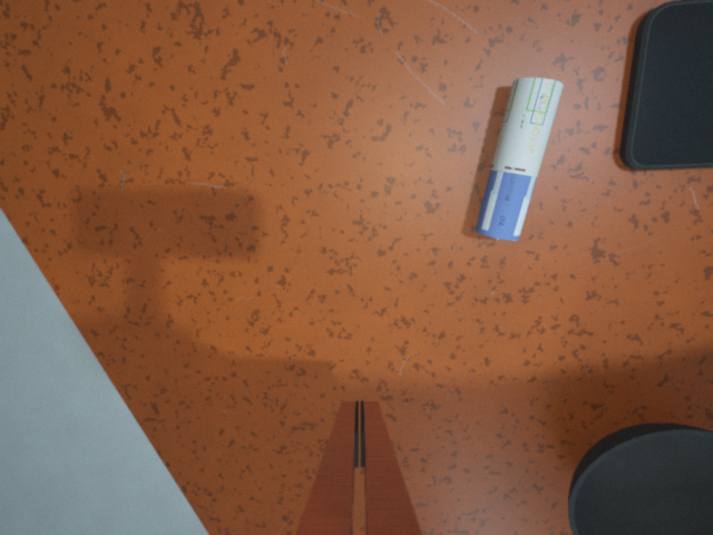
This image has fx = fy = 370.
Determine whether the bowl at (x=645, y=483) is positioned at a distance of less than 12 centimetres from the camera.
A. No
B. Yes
A. No
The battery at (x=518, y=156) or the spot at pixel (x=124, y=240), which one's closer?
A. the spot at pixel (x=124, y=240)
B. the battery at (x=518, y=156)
B. the battery at (x=518, y=156)
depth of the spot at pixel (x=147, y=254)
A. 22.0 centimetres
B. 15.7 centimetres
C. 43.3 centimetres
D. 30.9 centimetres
A. 22.0 centimetres
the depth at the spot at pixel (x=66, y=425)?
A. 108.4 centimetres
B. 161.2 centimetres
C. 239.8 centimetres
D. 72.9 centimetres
A. 108.4 centimetres
